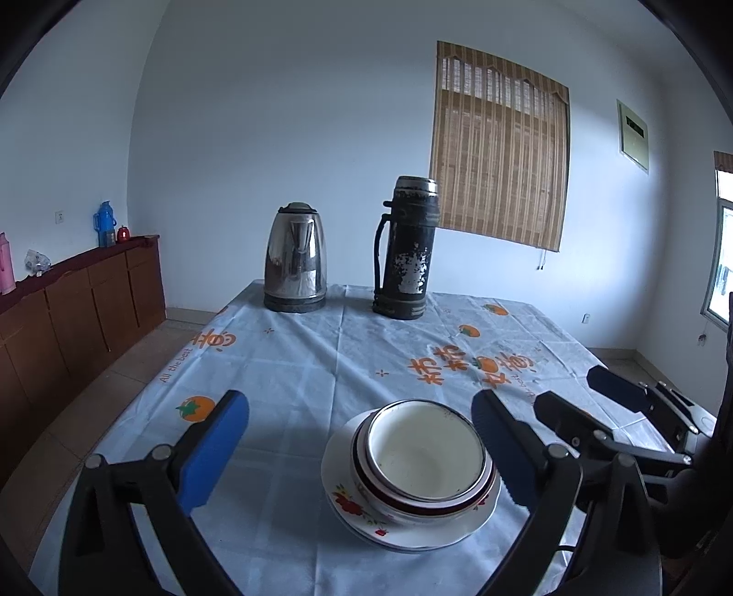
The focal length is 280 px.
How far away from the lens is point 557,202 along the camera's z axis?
1665 mm

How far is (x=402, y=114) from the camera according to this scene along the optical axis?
4.960ft

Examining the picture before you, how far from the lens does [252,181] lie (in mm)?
1718

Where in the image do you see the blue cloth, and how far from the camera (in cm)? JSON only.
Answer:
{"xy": [298, 367], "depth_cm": 44.3}

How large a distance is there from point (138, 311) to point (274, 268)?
1.92 metres

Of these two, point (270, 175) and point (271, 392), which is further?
point (270, 175)

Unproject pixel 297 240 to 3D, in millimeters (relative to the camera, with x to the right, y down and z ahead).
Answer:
(-134, -161, 592)

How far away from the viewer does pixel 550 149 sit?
4.959 feet

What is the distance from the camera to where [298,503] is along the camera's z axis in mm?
226

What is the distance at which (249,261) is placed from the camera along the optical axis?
195.1 cm

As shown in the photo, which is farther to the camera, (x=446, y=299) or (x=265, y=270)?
(x=446, y=299)

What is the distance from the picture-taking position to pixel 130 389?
4.173 feet

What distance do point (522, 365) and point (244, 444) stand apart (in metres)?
0.52

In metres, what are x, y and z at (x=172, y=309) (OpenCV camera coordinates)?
(-1.674, -0.037, 2.133)

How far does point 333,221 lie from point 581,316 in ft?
7.66

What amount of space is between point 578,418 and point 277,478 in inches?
10.75

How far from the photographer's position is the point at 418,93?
143.9 cm

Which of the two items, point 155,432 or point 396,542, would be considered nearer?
point 396,542
